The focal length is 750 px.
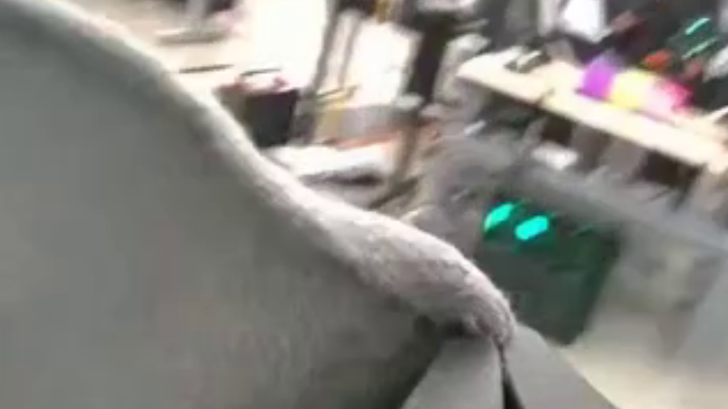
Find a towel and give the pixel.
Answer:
(12, 276)

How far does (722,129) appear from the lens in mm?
2940

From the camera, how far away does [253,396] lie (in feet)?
0.38

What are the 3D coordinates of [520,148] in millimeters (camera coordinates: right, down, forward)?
(666, -236, 3112)

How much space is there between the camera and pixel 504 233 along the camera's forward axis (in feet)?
9.66

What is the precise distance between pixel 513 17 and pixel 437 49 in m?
0.37

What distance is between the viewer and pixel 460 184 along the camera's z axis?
3.25m

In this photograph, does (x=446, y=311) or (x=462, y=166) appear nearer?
(x=446, y=311)

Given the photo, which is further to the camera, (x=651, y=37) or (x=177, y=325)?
(x=651, y=37)

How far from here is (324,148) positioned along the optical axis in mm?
3792

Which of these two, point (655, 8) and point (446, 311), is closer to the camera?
point (446, 311)

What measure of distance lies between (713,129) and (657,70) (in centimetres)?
40.5

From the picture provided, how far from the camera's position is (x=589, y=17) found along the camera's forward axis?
10.556 ft

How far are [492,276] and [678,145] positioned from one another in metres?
0.89

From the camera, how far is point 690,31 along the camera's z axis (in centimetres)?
309.7

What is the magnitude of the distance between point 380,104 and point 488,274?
106.7 centimetres

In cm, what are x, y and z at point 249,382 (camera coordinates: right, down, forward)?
(-1.8, 2.8, 11.6)

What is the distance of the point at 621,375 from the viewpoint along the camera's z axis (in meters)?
2.67
